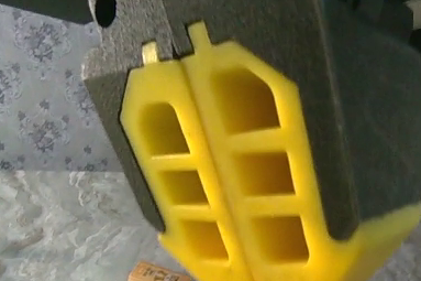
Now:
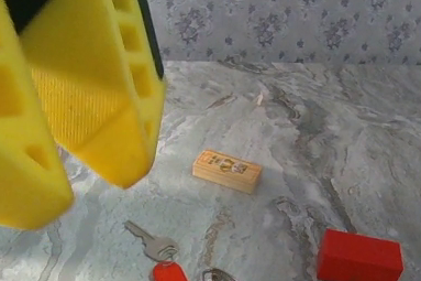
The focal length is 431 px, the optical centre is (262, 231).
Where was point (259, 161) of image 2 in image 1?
[189, 273]
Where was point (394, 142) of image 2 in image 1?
hidden
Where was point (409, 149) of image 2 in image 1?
hidden
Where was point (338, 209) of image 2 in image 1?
out of view
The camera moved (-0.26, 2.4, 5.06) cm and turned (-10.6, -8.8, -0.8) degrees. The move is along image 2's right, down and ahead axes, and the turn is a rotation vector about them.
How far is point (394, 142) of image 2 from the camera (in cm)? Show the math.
In image 1: hidden, so can't triangulate
Depth by eye ~ 51.1 cm
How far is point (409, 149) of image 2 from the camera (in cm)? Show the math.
In image 1: hidden, so can't triangulate
Depth by eye ~ 50.6 cm
